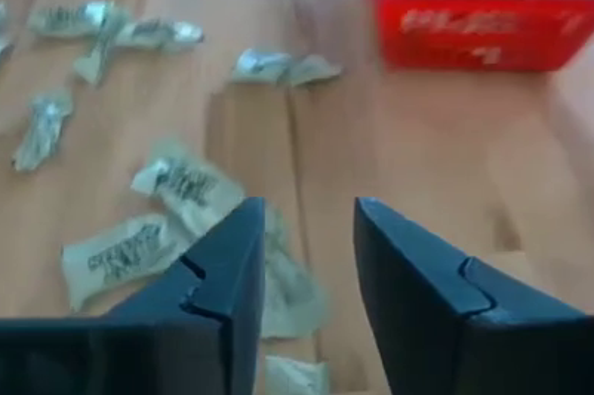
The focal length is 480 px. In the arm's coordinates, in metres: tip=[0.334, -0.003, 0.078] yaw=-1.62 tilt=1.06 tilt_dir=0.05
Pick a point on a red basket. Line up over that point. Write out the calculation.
Red basket: at (449, 27)
Where the gripper would land: (345, 344)
Gap right in the picture ≈ 0.062 m
Gap up in the picture ≈ 0.127 m
Picture right, in the arm's axes = (cos(yaw), sin(yaw)) = (cos(-1.62), sin(-1.62)) = (-0.049, -0.999)
Picture up, in the arm's axes = (-sin(yaw), cos(yaw)) = (0.999, -0.049)
Move = gap right · picture right + gap up · picture up = 0.062 · (-0.049, -0.999) + 0.127 · (0.999, -0.049) = (0.124, -0.068) m
Goal = tip + move = (0.334, -0.003) + (0.124, -0.068) = (0.458, -0.071) m
Distance to move = √(0.124² + (-0.068)²) = 0.141 m
Lined up before moving (within 0.02 m)? 0.141 ≥ 0.02, so no
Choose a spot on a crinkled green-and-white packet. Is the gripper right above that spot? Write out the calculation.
Crinkled green-and-white packet: at (295, 379)
Where the gripper would land: (345, 344)
Gap right in the picture ≈ -0.019 m
Gap up in the picture ≈ -0.011 m
Picture right, in the arm's axes = (cos(yaw), sin(yaw)) = (cos(-1.62), sin(-1.62)) = (-0.049, -0.999)
Picture up, in the arm's axes = (-sin(yaw), cos(yaw)) = (0.999, -0.049)
Move = gap right · picture right + gap up · picture up = -0.019 · (-0.049, -0.999) + (-0.011) · (0.999, -0.049) = (-0.010, 0.020) m
Goal = tip + move = (0.334, -0.003) + (-0.010, 0.020) = (0.324, 0.017) m
Distance to move = √((-0.010)² + 0.020²) = 0.022 m
Lined up (within 0.02 m)? 0.022 ≥ 0.02, so no
